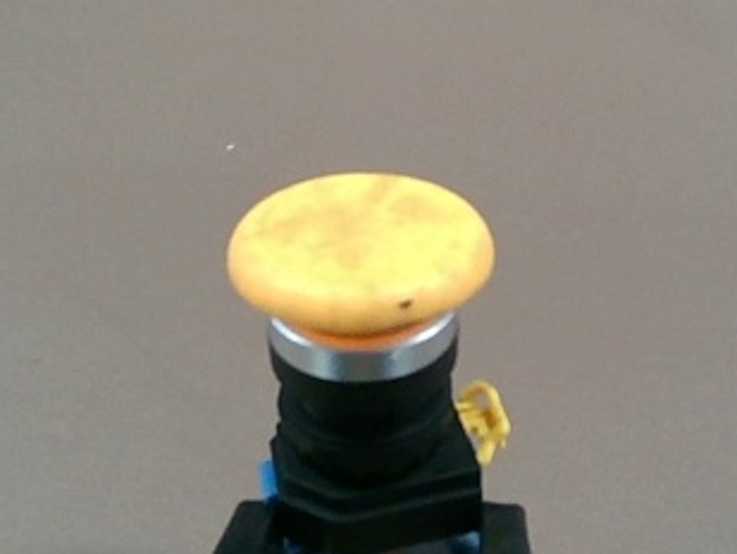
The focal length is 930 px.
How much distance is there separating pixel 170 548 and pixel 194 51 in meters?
0.231

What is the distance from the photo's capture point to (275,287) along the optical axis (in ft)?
0.389

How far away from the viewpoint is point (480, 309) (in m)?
0.257

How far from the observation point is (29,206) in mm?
305

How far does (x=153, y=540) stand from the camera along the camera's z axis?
0.684 feet

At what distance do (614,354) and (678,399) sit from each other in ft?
0.069

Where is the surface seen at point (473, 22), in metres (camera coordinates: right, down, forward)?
(0.045, -0.108, 0.388)

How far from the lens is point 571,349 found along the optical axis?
243 mm

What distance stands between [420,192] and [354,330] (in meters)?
0.027

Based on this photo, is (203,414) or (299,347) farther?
(203,414)

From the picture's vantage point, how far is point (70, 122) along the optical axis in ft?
1.123

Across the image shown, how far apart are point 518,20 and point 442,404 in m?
0.285

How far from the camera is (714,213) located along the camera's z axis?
0.283 meters

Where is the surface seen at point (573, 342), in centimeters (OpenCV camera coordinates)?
(5.5, 1.8, 24.5)

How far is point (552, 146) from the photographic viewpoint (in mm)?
315

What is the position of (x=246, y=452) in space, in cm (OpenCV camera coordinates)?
(-2.9, 4.2, 22.5)

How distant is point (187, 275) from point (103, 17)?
0.600 feet

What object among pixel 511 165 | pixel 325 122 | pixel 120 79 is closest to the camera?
pixel 511 165

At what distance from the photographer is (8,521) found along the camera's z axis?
214mm

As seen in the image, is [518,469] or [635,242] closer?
[518,469]

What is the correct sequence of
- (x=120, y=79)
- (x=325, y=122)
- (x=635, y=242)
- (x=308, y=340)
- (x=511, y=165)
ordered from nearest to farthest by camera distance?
(x=308, y=340), (x=635, y=242), (x=511, y=165), (x=325, y=122), (x=120, y=79)

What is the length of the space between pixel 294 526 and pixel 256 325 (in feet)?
0.396

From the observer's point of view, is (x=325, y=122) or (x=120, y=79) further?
(x=120, y=79)
